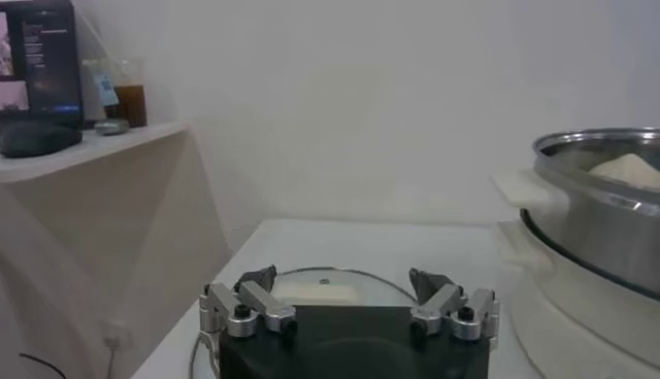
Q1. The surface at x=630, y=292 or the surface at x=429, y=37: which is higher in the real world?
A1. the surface at x=429, y=37

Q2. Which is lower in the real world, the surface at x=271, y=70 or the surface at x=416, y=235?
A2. the surface at x=416, y=235

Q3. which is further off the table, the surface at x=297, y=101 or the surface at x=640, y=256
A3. the surface at x=297, y=101

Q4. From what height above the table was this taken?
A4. about 32.8 cm

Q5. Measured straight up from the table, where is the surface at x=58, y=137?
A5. about 23.7 cm

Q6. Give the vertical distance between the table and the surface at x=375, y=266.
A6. about 0.0 cm

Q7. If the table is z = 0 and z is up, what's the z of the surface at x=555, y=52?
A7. about 30.3 cm

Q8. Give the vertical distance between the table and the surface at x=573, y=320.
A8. about 9.2 cm

